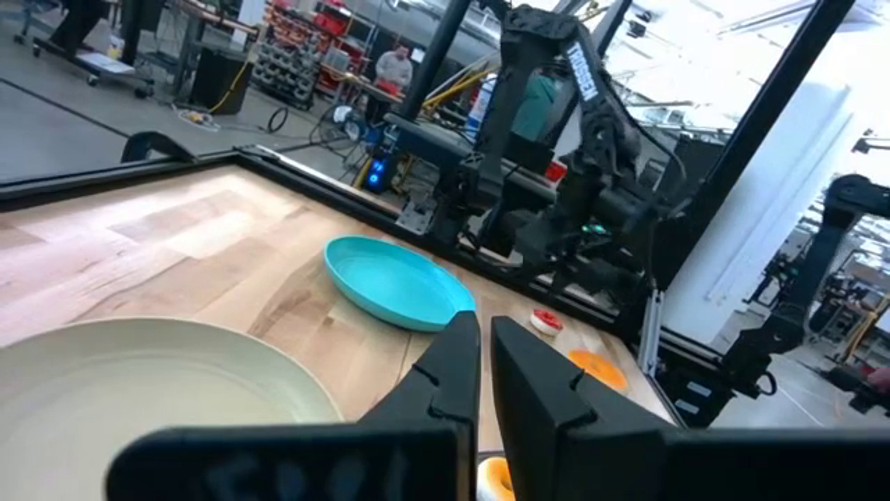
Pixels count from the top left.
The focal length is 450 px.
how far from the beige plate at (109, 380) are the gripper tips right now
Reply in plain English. Right now, the beige plate at (109, 380) is 0.237 m from the gripper tips.
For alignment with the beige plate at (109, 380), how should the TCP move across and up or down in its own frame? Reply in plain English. To center the beige plate at (109, 380) on the tool axis, the gripper moves 0.193 m left and 0.090 m down.
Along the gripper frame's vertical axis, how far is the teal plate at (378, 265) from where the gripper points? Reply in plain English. For the arm to point straight at the teal plate at (378, 265), its up/down shift in the gripper's own frame is 0.131 m down.
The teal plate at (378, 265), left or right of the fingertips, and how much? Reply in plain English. The left/right gap between the gripper fingers and the teal plate at (378, 265) measures 0.092 m left.
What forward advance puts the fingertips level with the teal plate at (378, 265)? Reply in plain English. The remaining forward travel before the fingers are even with the teal plate at (378, 265) is 0.383 m.
